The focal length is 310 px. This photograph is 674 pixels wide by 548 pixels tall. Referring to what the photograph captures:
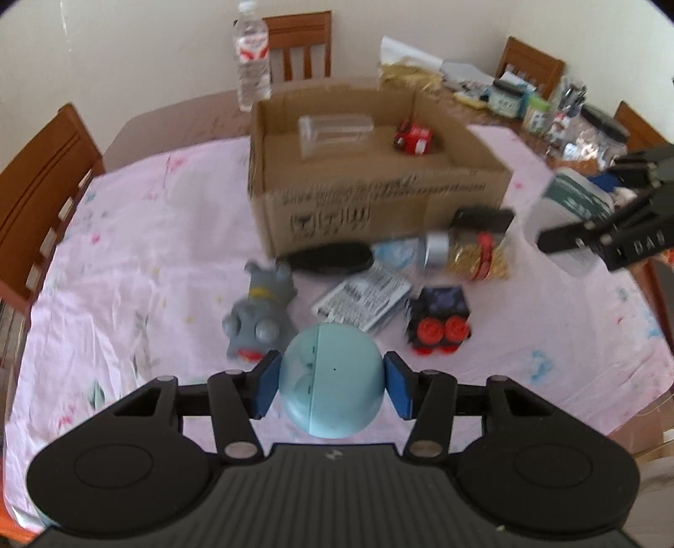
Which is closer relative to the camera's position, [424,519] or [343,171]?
[424,519]

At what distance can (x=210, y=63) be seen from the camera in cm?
99.6

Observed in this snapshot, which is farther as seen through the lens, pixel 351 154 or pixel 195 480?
pixel 351 154

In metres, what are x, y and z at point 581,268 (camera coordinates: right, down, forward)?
(0.164, -0.010, 0.159)

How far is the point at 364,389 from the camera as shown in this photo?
0.411 feet

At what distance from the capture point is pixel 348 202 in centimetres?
25.3

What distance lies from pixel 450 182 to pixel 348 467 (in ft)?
0.850

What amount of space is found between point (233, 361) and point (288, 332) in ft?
0.176

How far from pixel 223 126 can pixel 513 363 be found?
54.8 cm

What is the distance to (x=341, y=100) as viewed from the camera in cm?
40.4

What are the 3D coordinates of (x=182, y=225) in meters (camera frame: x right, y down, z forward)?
(-0.168, -0.064, 0.318)

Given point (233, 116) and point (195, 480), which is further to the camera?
point (233, 116)

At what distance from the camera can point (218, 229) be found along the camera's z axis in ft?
1.034

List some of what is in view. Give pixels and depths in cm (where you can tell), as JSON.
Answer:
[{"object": "clear jar", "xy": [334, 128]}, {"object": "blue ball", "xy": [332, 381], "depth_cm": 12.4}, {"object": "cardboard box", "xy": [379, 197], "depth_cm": 25.7}, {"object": "tablecloth", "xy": [139, 261], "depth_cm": 28.7}]

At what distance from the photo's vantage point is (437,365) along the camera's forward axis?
0.754 feet

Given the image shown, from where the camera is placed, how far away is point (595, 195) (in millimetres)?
172

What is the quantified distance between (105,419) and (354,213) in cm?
23.8

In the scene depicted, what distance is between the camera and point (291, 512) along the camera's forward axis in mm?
43
